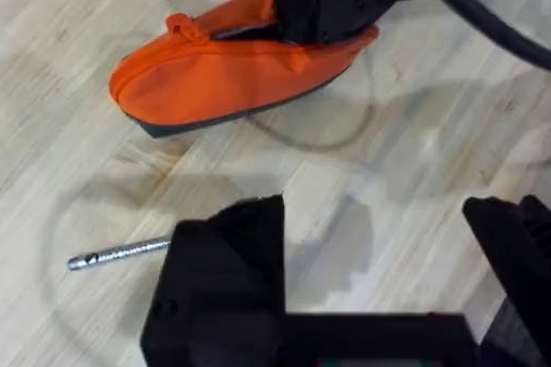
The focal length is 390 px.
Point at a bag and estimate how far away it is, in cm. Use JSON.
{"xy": [217, 70], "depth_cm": 28.6}
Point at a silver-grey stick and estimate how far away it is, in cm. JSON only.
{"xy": [107, 255], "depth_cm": 33.3}
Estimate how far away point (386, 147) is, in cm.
40.8
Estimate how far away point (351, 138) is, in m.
0.400
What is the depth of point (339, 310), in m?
0.381
